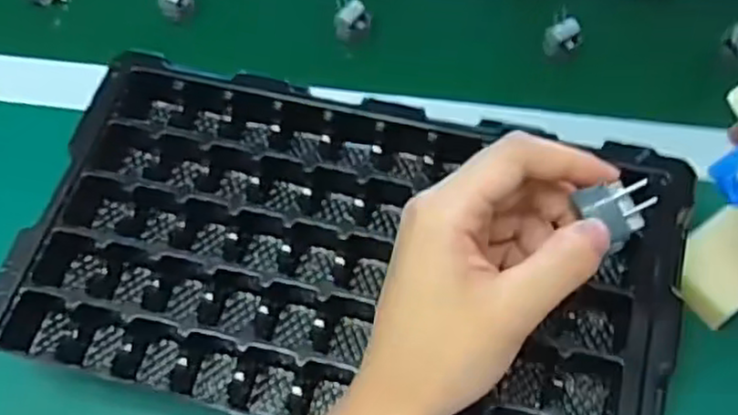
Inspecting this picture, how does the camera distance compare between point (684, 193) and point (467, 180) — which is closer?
point (467, 180)

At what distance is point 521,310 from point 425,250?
43mm

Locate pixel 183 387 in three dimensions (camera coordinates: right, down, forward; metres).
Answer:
(-0.098, 0.098, 0.369)

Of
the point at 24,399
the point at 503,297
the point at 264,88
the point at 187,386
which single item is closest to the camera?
the point at 503,297

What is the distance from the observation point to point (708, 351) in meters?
0.392

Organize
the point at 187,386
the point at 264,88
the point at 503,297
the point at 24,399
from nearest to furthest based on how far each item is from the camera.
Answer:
the point at 503,297
the point at 187,386
the point at 264,88
the point at 24,399

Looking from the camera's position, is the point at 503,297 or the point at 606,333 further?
the point at 606,333

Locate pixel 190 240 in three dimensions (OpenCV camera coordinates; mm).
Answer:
(-105, 21, 419)

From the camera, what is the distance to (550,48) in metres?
0.513

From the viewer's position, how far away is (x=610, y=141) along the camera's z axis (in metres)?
0.430

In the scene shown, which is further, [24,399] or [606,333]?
[24,399]

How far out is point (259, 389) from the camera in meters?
0.376

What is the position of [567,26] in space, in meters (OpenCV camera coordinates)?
(0.147, -0.131, 0.510)

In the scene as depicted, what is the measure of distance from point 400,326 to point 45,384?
1.390 feet

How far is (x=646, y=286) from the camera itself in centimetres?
35.2

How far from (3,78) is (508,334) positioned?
2.126 feet

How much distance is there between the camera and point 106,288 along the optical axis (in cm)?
41.1

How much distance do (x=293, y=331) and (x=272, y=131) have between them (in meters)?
0.129

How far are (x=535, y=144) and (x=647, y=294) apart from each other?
13.7 cm

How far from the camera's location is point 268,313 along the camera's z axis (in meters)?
0.386

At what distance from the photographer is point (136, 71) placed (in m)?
0.450

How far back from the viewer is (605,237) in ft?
0.852

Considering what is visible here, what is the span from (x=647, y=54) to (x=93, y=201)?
0.711 meters
